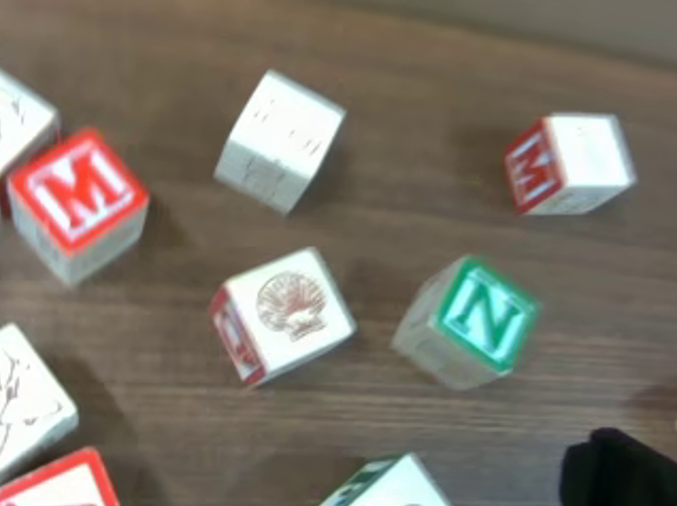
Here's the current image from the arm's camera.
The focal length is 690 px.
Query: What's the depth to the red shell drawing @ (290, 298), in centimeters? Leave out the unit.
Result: 20.6
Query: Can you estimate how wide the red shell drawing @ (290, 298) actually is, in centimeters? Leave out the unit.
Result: 2.0
